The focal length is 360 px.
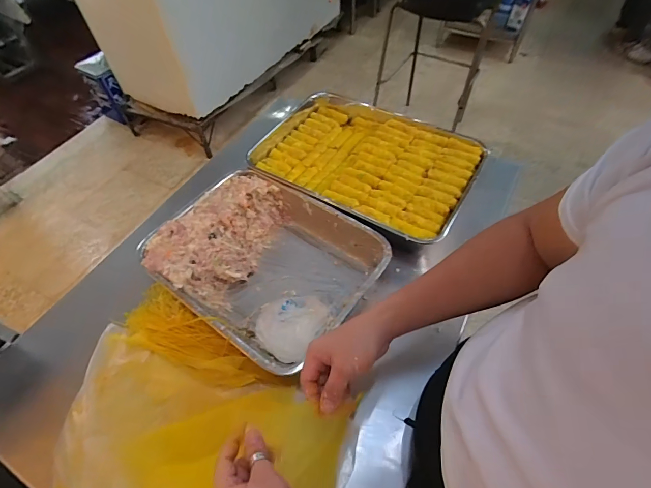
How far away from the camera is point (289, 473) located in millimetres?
404

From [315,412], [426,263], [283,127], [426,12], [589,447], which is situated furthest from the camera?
[426,12]

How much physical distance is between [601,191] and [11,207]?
289.8 centimetres

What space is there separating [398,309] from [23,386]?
27.84 inches

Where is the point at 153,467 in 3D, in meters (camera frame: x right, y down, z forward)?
(-0.229, 0.299, 0.482)

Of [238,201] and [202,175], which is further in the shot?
[202,175]

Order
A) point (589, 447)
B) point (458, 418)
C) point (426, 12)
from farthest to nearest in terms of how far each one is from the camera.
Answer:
point (426, 12)
point (458, 418)
point (589, 447)

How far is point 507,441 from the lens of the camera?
0.998ft

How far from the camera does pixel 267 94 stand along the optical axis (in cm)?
273.0

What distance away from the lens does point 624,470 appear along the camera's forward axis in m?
0.222

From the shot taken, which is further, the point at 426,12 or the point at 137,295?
the point at 426,12

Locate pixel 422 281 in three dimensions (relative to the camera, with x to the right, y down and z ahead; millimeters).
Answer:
(122, 48, 454)

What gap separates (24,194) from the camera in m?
2.286

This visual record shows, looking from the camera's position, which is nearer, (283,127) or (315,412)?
(315,412)

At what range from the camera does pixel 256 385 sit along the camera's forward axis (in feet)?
1.878

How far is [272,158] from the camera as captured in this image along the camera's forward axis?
0.871m

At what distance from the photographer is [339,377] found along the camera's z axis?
1.422 feet

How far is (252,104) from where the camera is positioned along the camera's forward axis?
2.690m

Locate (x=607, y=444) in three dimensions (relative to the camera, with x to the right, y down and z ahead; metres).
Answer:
(0.182, 0.130, 0.234)

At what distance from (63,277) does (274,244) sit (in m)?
1.714

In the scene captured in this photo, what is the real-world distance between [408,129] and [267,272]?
47.4 cm

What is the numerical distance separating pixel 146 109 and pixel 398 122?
6.933 feet

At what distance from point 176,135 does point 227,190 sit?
1.976 meters
